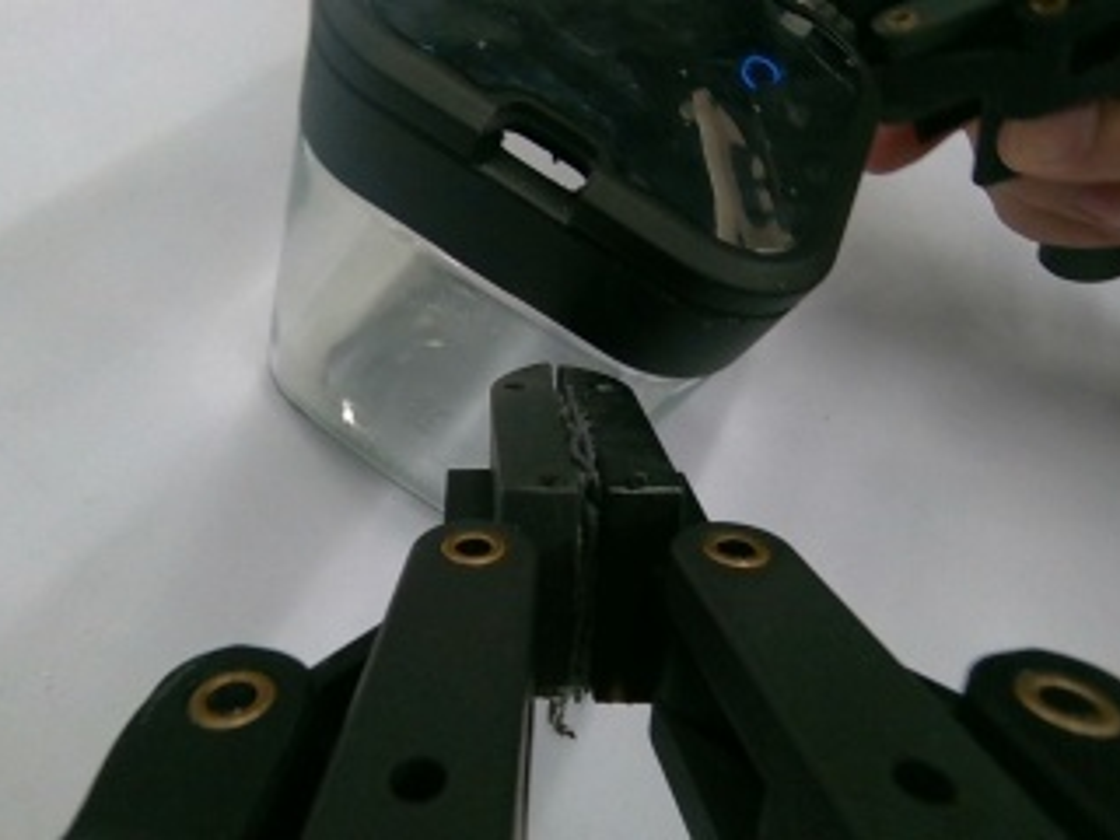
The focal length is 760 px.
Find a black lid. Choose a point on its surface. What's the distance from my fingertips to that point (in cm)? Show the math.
Where the fingertips would meet: at (548, 463), depth: about 11.2 cm
Black lid: at (694, 99), depth: about 10.2 cm
Forward = object depth - fingertip depth = 10.2 - 11.2 = -1.0 cm
Right of the fingertips: about 1.9 cm
Down from the fingertips: about -5.0 cm
Straight-line distance = sqrt(forward^2 + right^2 + down^2) = sqrt((-1.0)^2 + 1.9^2 + (-5.0)^2) = 5.4 cm
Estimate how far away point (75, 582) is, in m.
0.127
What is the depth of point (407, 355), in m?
0.122
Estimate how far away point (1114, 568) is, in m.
0.209
